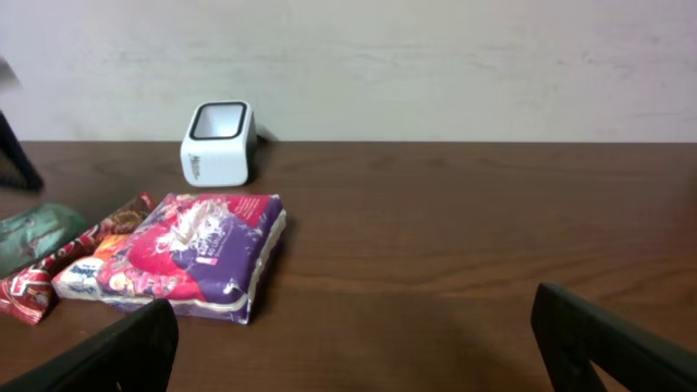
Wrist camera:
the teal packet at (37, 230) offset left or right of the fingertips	left: 304 millimeters
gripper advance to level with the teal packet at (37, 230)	224 millimeters
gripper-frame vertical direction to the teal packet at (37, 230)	down
